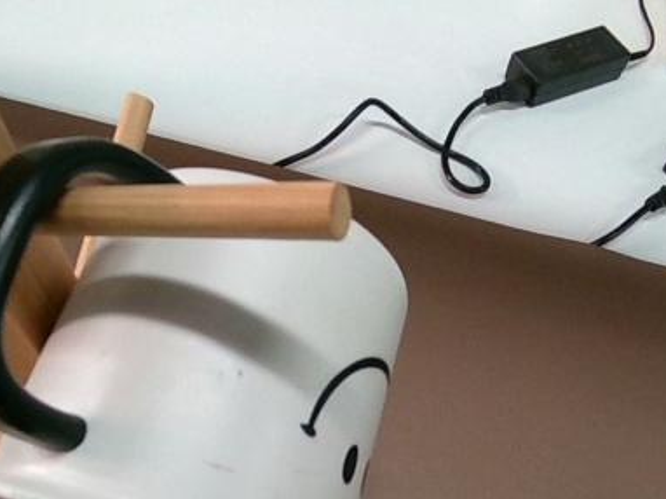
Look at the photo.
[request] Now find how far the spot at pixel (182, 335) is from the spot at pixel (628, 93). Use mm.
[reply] 612
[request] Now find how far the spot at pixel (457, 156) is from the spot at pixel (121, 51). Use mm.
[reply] 320
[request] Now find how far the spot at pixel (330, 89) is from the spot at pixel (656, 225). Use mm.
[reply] 302
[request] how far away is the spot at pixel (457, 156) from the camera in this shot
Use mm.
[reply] 578
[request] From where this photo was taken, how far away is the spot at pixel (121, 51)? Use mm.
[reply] 634
